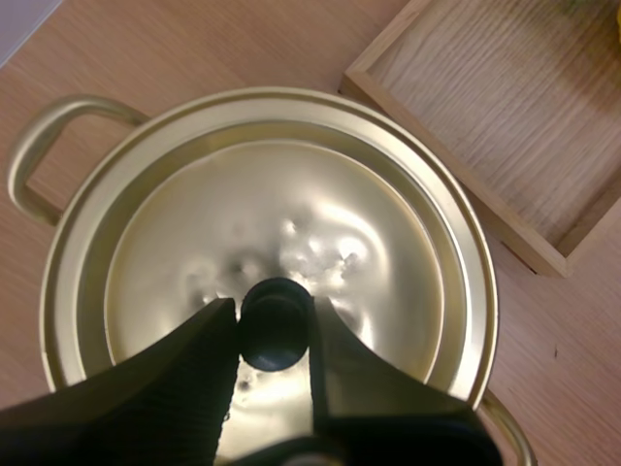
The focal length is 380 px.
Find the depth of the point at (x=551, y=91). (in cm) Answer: It's about 21.4 cm away.
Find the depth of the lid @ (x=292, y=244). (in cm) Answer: It's about 14.8 cm away.
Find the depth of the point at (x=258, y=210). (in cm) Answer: It's about 14.6 cm away.
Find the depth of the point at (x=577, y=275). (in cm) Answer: It's about 22.4 cm away.
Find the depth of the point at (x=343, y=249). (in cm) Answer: It's about 14.9 cm away.
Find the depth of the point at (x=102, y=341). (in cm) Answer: It's about 14.2 cm away.
